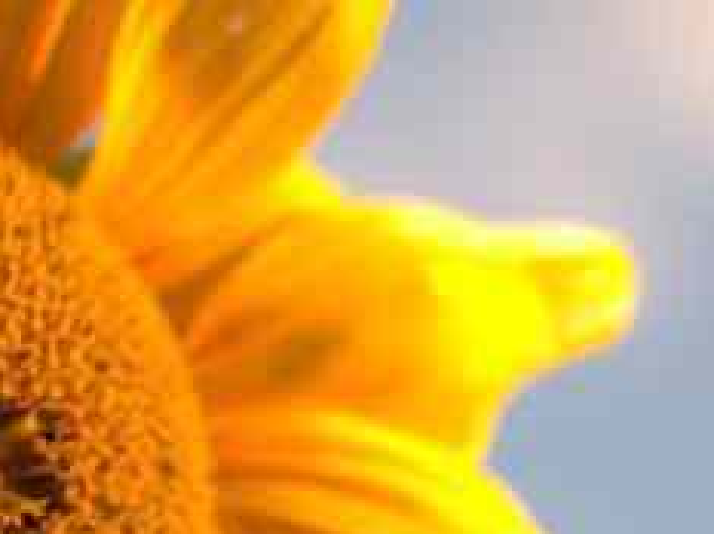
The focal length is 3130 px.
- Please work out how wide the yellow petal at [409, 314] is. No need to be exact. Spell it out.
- Thirty-four millimetres
